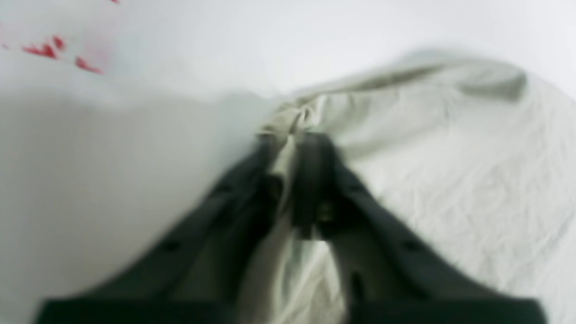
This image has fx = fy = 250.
1. Is point (489,151) farther from the camera than point (156,37), or is it the other way around?
A: point (156,37) B: point (489,151)
B
2. Is point (220,15) farther from the camera than point (27,198), or is it the other way around?
A: point (27,198) B: point (220,15)
B
3. Is point (55,266) farther from the camera than point (304,54), or is it the other way around?
A: point (304,54) B: point (55,266)
A
4. How much is the distance from point (220,15) to point (55,266)?
A: 12.2 cm B: 5.8 cm
A
5. Checking: how far is point (304,54) from point (156,37)?
A: 2.0 cm B: 1.1 cm C: 3.7 cm D: 6.8 cm
D
6. I want to know how far point (27,198) is from point (224,170).
A: 4.3 cm B: 7.0 cm C: 2.7 cm
B
